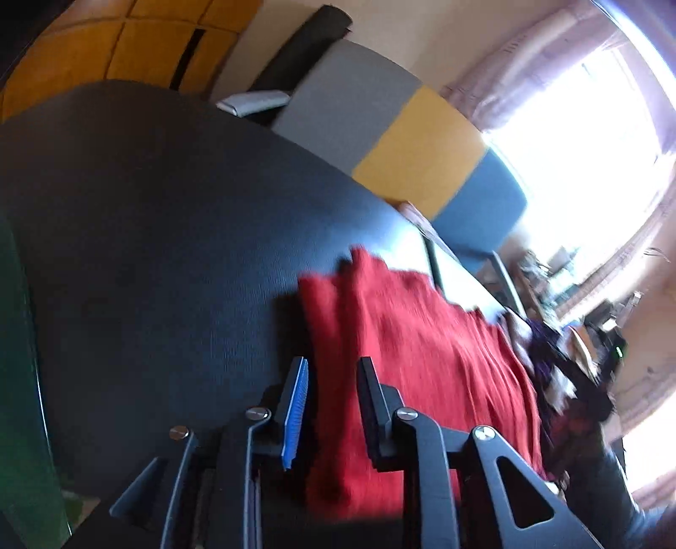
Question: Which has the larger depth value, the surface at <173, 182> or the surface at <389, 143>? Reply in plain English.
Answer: My answer is the surface at <389, 143>.

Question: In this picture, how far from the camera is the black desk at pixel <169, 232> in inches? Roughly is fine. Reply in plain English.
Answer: Somewhere near 8 inches.

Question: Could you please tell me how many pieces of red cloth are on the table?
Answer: One piece of red cloth.

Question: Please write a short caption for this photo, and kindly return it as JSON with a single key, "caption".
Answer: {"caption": "A gripper reaching towards a red cloth on a black table"}

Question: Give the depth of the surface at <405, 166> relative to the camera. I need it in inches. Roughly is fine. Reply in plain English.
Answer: That's 36 inches.

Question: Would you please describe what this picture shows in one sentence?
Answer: A dark two-fingered gripper is held near a red cloth on a black table, with a grey, yellow and blue chair back and a bright curtained window behind it.

